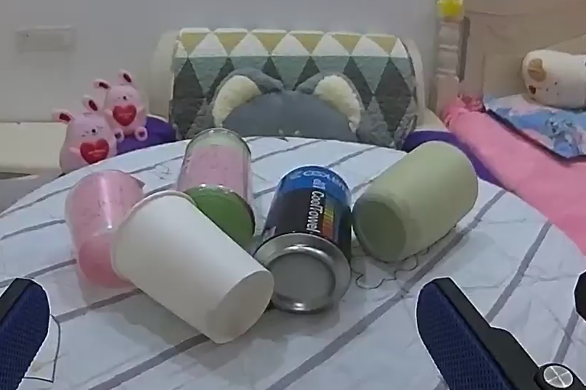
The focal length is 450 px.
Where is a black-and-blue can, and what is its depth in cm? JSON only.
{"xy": [306, 240], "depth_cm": 26.3}
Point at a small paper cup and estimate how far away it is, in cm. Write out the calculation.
Location: (168, 250)
Edge pixels: (128, 215), (255, 321)
Size in the image = √((255 - 128)² + (321 - 215)²) = 165 px
Actual size ≈ 10.1 cm
Distance from the camera = focal length · actual size / size in the image = 450 · 10.1 / 165 = 27.5 cm
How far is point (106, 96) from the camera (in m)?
1.014
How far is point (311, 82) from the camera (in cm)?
109.2
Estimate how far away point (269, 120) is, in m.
1.036
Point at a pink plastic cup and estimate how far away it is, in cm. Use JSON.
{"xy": [100, 201], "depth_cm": 30.4}
